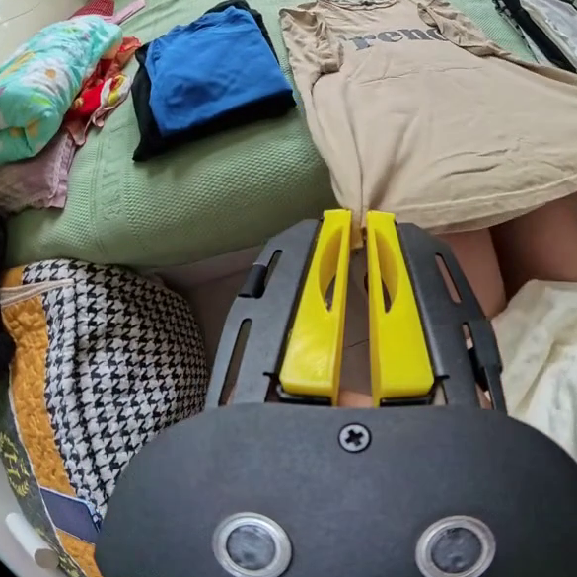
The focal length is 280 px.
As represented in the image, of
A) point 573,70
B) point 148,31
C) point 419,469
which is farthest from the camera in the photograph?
point 148,31

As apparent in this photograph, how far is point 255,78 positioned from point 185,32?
27.9 centimetres

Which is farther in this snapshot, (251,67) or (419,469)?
(251,67)

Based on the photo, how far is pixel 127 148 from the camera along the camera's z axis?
503mm

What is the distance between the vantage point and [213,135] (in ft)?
1.546

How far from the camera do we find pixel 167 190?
474 millimetres

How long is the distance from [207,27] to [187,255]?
522 mm

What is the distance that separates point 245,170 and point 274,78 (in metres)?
0.186

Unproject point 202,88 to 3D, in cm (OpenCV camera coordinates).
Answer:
(-18.0, -34.7, 41.8)

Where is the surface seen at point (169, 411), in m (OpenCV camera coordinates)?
(-0.279, 0.284, 0.597)

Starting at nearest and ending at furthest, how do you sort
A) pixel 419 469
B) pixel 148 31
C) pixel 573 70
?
1. pixel 419 469
2. pixel 573 70
3. pixel 148 31

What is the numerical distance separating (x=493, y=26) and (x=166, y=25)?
1.048 m

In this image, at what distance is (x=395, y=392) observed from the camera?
0.066 m

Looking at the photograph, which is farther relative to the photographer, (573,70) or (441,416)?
(573,70)

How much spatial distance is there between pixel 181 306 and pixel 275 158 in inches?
22.36

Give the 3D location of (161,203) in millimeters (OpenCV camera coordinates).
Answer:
(-239, -140, 476)

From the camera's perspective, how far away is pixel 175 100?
16.25 inches

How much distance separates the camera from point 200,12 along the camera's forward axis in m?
0.589

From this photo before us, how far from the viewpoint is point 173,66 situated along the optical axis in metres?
0.413

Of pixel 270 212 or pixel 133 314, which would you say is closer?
pixel 270 212

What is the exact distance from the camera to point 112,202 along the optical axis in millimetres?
479

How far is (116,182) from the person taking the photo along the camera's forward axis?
485mm

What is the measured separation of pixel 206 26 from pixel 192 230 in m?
0.479
